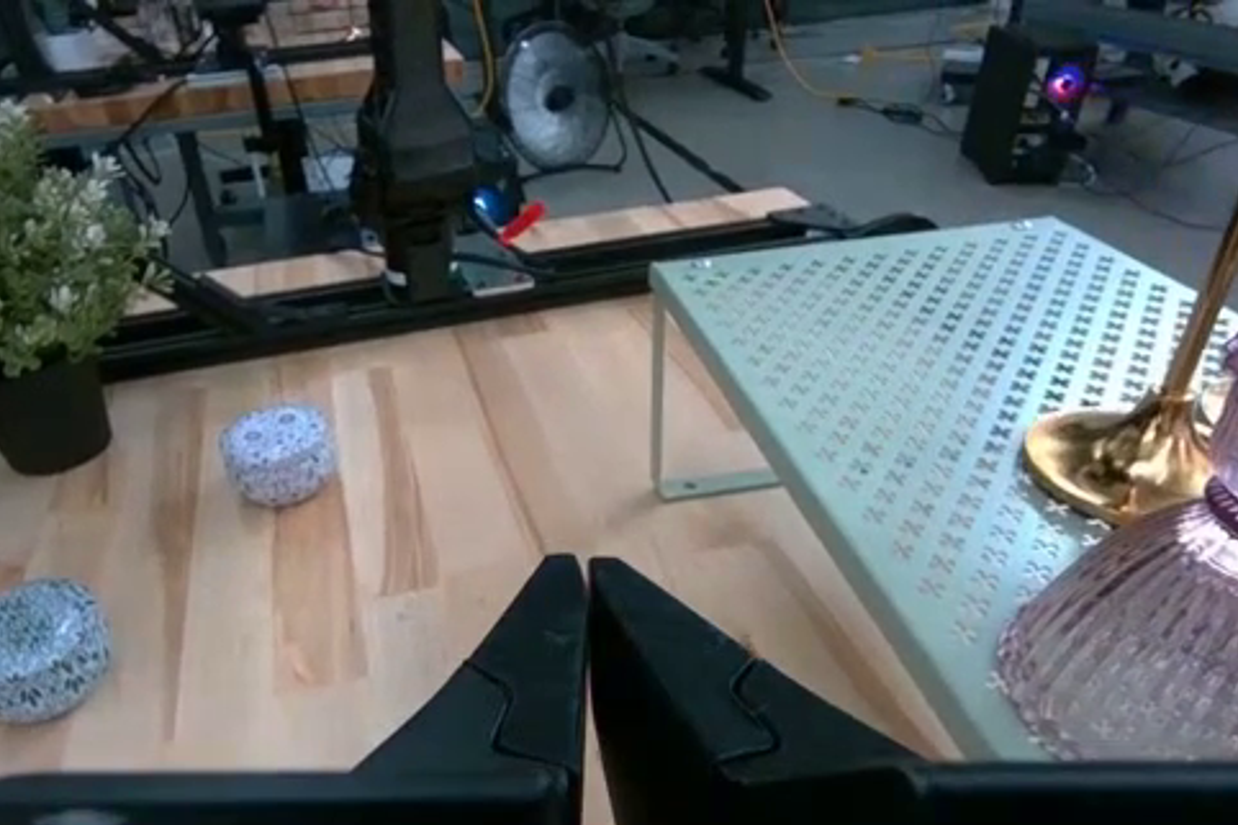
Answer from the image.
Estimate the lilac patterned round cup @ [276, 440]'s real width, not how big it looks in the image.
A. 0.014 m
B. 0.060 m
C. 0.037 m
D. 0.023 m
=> B.
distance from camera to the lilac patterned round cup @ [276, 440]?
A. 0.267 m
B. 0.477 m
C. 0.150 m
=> B.
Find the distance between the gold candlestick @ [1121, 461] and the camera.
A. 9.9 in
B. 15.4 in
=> A.
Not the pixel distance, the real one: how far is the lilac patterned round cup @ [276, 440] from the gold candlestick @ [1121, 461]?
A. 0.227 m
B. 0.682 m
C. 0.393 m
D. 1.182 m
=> C.
